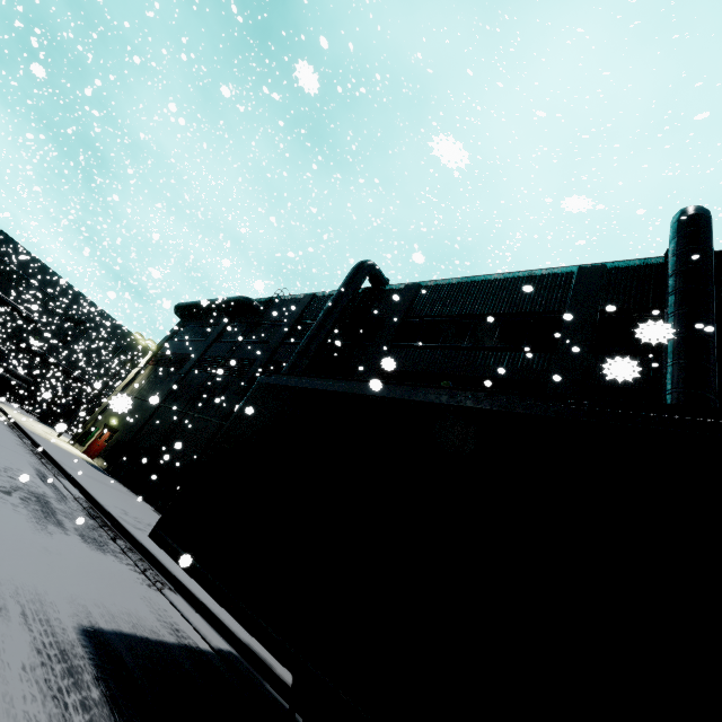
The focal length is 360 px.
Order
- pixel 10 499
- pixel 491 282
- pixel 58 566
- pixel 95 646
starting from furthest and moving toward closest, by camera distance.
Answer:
pixel 491 282 > pixel 10 499 > pixel 58 566 > pixel 95 646

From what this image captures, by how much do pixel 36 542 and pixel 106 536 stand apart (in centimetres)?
319

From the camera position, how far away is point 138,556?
8.59m

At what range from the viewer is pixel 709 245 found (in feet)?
33.7

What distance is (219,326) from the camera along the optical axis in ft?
91.9

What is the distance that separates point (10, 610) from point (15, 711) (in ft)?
5.70

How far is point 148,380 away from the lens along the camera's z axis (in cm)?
2842

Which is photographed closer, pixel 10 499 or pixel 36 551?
pixel 36 551

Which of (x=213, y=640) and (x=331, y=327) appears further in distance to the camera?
(x=331, y=327)

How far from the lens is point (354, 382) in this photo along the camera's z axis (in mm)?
4879

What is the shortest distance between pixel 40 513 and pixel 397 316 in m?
14.4

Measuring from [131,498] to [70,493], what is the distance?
17.1ft

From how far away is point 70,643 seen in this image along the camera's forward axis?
4.07 metres

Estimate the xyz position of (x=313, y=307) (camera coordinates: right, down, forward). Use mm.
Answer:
(-3067, -3428, 23094)

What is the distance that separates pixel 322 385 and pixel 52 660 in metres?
3.97

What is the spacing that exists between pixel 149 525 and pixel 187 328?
23.1m

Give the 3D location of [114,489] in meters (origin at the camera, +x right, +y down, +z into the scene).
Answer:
(-11.18, 5.81, 16.38)

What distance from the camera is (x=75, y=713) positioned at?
313 cm

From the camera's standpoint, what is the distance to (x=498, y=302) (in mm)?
15344

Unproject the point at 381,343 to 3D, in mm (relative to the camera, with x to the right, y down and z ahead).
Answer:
(983, -823, 17000)

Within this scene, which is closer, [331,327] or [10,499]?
[10,499]

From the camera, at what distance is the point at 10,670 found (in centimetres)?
320

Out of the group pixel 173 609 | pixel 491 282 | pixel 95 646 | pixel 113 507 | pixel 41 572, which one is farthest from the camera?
pixel 491 282
